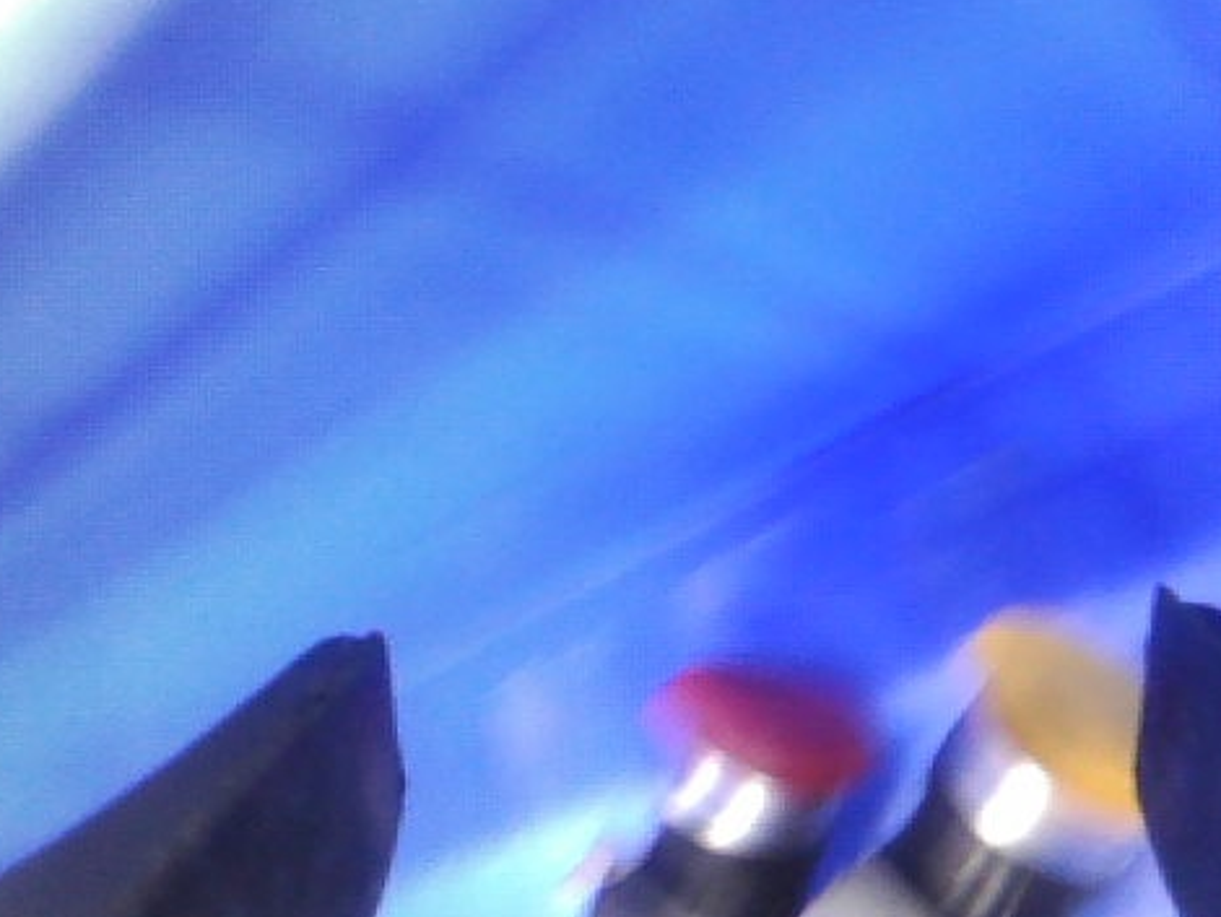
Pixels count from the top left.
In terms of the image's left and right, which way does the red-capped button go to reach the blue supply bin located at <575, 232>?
left
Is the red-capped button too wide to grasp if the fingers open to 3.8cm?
no
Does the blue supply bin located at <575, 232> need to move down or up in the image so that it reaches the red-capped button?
down
